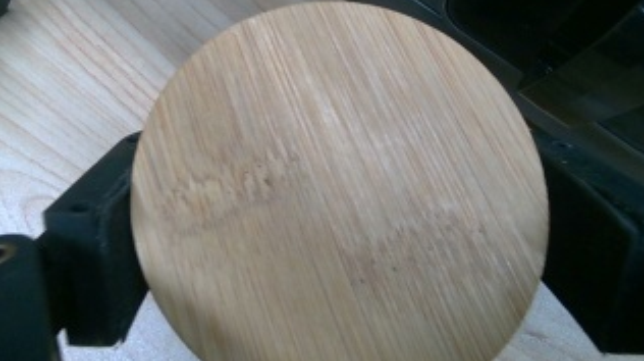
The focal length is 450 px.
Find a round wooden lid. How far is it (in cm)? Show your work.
Pixel: (339, 207)
Edges: (133, 183), (543, 183)
Size in the image = 543 - 133 = 410 px
Real size ~ 6.7 cm
Distance = focal length * real size / size in the image = 450 * 6.7 / 410 = 7.4 cm
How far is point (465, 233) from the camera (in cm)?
7.0
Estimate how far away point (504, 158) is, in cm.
7.3
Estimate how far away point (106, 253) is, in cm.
6.6
